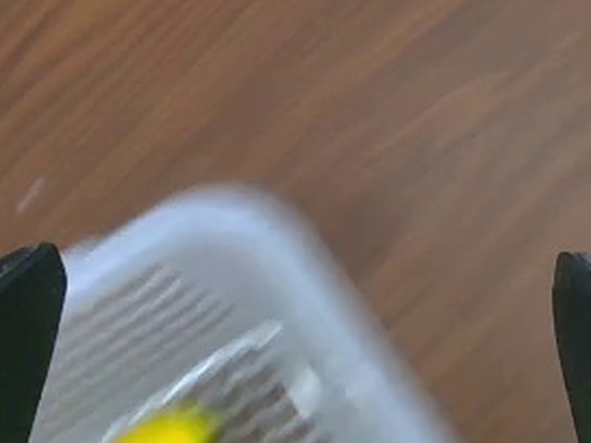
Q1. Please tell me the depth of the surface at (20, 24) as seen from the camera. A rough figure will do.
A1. Roughly 42 cm.

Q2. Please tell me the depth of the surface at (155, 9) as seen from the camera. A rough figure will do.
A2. Roughly 41 cm.

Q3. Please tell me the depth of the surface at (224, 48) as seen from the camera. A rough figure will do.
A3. Roughly 40 cm.

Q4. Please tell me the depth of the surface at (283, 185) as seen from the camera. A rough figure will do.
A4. Roughly 38 cm.

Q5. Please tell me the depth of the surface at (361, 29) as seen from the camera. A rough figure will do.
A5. Roughly 39 cm.

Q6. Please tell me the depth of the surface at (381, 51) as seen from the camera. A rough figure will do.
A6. Roughly 38 cm.

